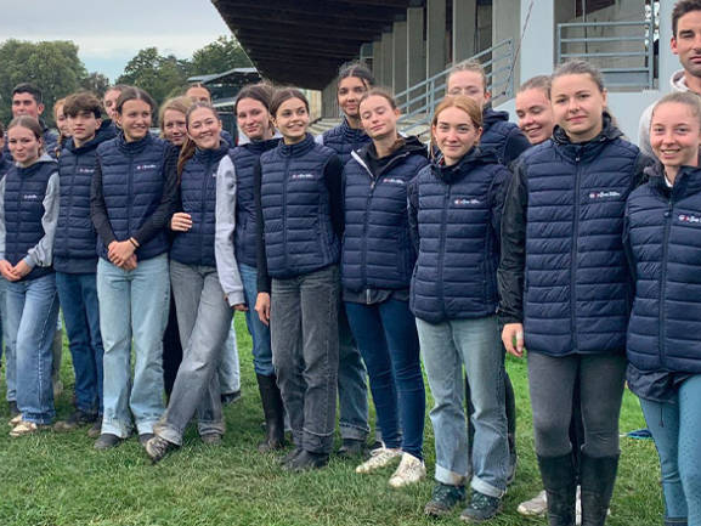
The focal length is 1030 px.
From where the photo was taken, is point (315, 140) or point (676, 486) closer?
point (676, 486)

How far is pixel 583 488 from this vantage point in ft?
13.4

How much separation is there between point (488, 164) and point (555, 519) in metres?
1.49

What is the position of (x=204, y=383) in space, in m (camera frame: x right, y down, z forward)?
(-0.82, 0.68, 5.72)

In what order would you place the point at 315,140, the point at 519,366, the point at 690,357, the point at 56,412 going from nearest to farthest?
the point at 690,357 < the point at 315,140 < the point at 56,412 < the point at 519,366

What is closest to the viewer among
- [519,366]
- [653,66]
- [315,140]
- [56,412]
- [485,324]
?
[485,324]

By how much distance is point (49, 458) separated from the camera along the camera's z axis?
5535 millimetres

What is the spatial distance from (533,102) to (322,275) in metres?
1.42

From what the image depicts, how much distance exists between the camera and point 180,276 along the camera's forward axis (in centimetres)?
591

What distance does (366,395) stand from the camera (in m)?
5.78

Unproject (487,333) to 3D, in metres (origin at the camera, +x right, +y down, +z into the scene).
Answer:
(0.58, 0.30, 4.46)

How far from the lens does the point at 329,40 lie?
109 feet

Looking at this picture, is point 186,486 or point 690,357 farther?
point 186,486

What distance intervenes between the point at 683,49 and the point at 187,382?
3.09m

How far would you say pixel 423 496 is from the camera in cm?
486

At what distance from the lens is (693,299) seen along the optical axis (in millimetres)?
3415

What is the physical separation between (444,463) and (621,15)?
494 inches

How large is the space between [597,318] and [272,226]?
2.04 m

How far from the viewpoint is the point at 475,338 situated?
176 inches

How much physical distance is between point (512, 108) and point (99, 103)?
23.7ft

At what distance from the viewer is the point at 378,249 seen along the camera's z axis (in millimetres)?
4975

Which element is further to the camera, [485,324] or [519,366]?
[519,366]

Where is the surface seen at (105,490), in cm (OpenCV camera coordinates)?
(-121, 112, 498)
